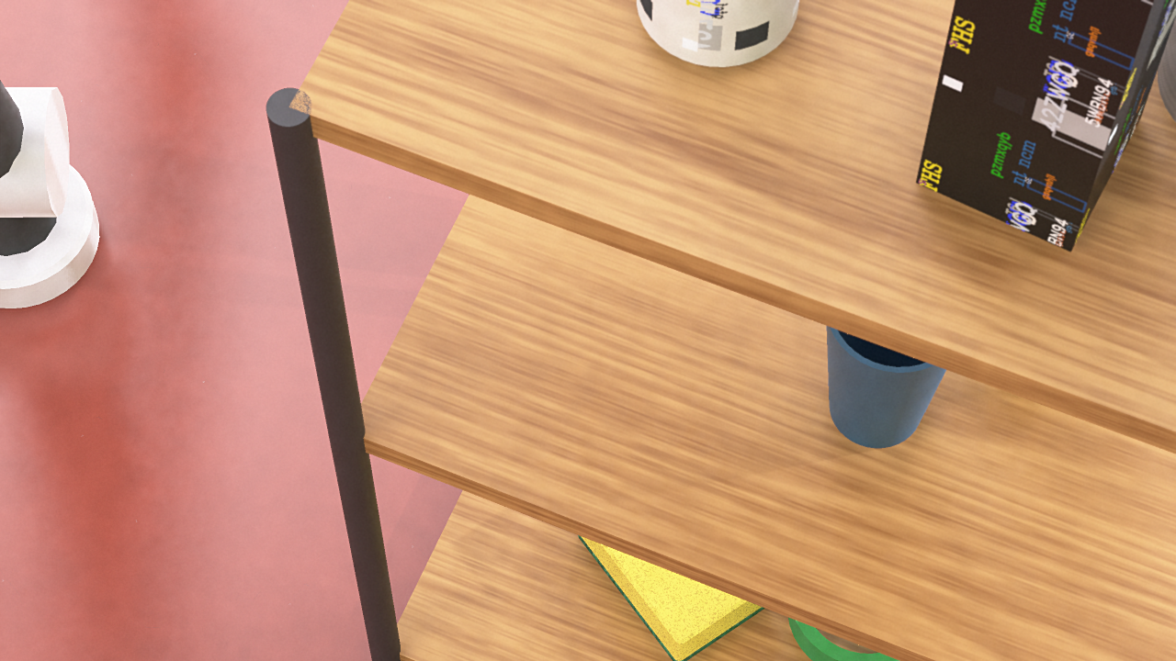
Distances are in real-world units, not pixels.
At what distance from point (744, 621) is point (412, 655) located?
20.6cm

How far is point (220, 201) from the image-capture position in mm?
1814

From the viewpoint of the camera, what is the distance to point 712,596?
161.9cm

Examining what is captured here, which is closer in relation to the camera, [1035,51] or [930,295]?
[1035,51]

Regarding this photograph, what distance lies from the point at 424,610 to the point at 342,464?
0.954ft

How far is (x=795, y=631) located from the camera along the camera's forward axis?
1639 millimetres

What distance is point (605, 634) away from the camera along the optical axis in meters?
1.648

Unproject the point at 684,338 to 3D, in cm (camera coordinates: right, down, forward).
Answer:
(5.1, 0.4, 139.7)

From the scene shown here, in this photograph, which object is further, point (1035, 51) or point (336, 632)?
point (336, 632)

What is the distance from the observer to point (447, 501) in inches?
67.29

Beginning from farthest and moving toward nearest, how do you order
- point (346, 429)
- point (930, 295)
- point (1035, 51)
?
point (346, 429) > point (930, 295) > point (1035, 51)

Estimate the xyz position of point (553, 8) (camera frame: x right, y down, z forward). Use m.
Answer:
(-0.015, -0.136, 1.123)

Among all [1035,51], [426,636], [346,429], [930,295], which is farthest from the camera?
[426,636]

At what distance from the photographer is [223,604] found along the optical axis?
1.676m

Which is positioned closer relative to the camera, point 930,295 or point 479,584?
point 930,295

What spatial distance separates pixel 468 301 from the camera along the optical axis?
1.407 m

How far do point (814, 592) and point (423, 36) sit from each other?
0.379 meters

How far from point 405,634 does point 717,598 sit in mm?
195

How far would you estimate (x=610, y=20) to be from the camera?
1.120 metres

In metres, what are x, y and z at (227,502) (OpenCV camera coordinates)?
(-0.231, 0.111, 1.708)

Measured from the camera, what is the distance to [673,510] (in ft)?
4.432

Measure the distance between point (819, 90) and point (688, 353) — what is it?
0.313 m

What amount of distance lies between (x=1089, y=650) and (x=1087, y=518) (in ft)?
0.235
